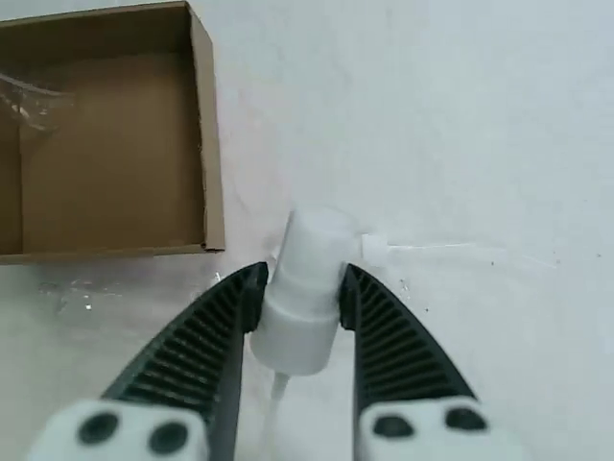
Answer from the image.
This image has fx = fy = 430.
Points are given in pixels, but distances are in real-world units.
What distance separates point (568, 99) from point (505, 132)? Roughly is fine.
Answer:
Estimated: 0.05 m.
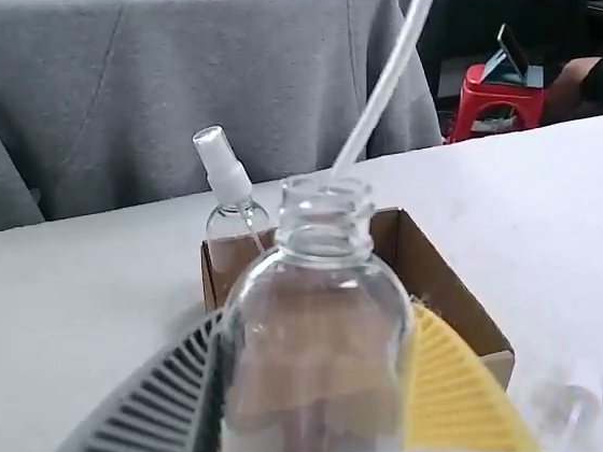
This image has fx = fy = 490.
What distance separates point (298, 150) from point (457, 61)? Roughly is fine.
Answer:
Estimated: 1.42 m.
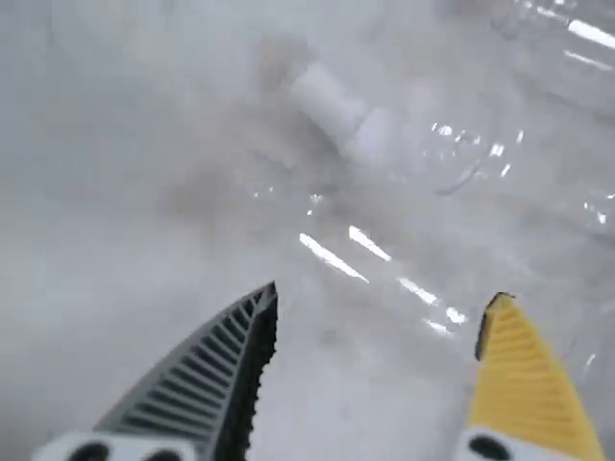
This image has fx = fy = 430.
What distance separates point (39, 121) from point (514, 181)? Roughly is fine.
Answer:
Estimated: 0.16 m.
